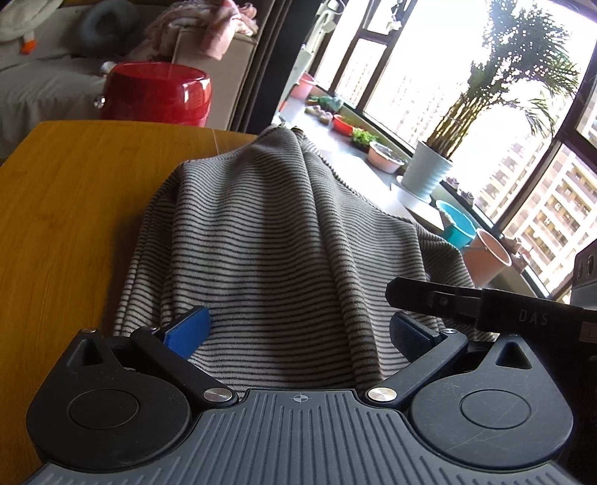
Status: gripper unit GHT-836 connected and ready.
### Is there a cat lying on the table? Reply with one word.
No

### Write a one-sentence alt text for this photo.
A black gripper faces a striped piece of fabric draped on a wooden table, with potted plants by a bright window behind it.

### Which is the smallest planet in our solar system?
Mercury is the smallest planet in our solar system.

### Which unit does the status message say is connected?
GHT-836

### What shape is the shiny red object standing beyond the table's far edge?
A short, rounded cylinder

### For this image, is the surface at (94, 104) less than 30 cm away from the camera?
no

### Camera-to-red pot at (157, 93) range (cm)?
40.5

